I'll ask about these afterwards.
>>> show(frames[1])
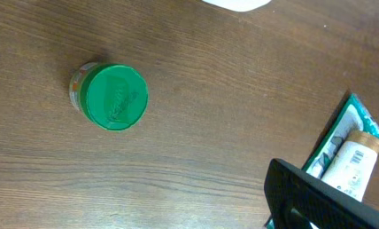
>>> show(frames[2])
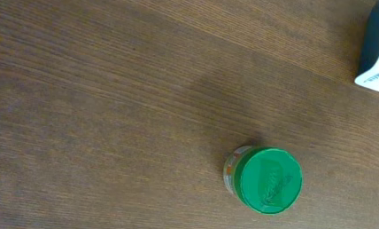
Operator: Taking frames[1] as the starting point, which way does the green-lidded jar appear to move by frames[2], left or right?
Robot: right
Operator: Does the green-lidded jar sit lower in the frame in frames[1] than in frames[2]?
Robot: no
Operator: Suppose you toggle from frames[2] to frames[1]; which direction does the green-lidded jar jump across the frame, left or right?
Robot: left
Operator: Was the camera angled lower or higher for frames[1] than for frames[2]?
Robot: lower
